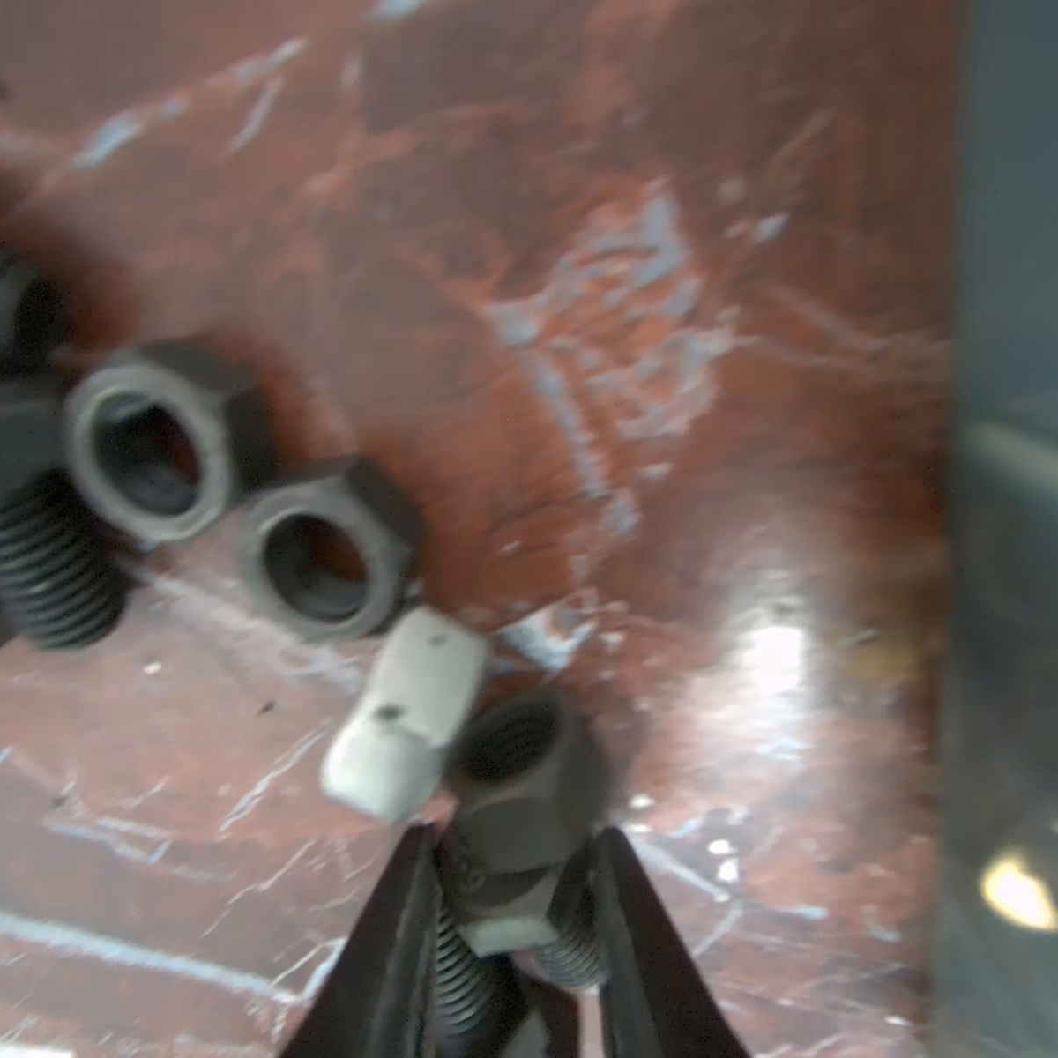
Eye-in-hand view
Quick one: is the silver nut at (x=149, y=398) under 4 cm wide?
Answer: Yes
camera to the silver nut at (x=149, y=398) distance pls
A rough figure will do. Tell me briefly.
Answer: It's about 7 cm away.
